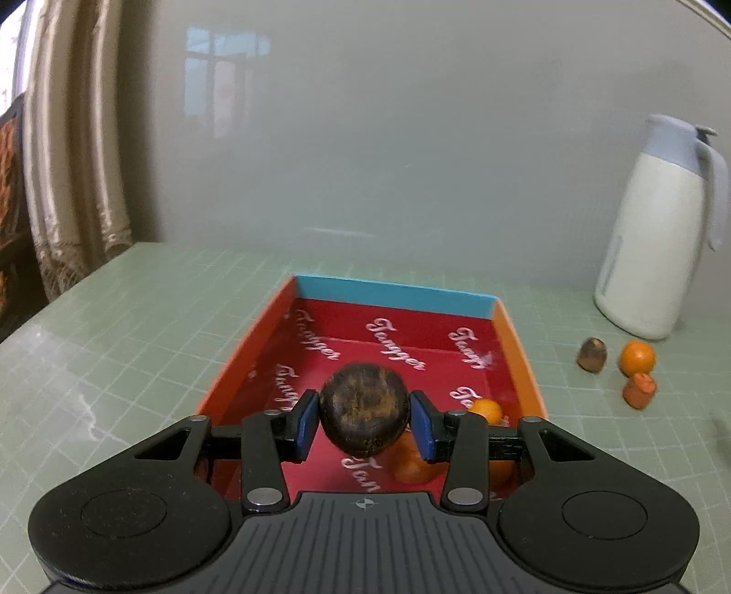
camera-to-dark brown round fruit at pixel x=364, y=408 distance - 5.2 inches
the open box at pixel x=519, y=347 vs point x=384, y=422 closest - Point x=384, y=422
point x=347, y=466 camera distance - 7.4 inches
sensor-to-point x=268, y=444 distance - 3.2 inches
Euclidean the open box at pixel x=519, y=347–point x=155, y=235 - 25.1 inches
point x=155, y=235 depth (from camera) - 21.9 inches
proximity winner point x=630, y=285 vs point x=278, y=180 - Point x=630, y=285
